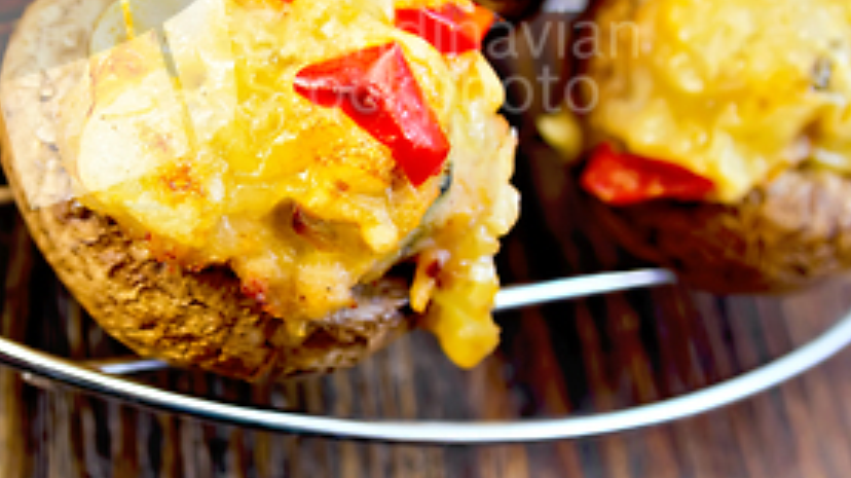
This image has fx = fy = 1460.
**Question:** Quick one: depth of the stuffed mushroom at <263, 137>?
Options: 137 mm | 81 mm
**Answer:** 137 mm

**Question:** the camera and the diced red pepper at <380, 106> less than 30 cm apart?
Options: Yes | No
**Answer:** Yes

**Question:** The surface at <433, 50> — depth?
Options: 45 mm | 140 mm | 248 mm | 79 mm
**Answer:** 140 mm

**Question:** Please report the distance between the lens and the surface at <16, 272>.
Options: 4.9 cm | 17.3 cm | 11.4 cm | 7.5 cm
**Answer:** 17.3 cm

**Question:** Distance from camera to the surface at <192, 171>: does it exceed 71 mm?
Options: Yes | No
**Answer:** Yes

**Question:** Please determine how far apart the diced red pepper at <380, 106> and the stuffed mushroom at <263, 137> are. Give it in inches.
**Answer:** 0.4 in.

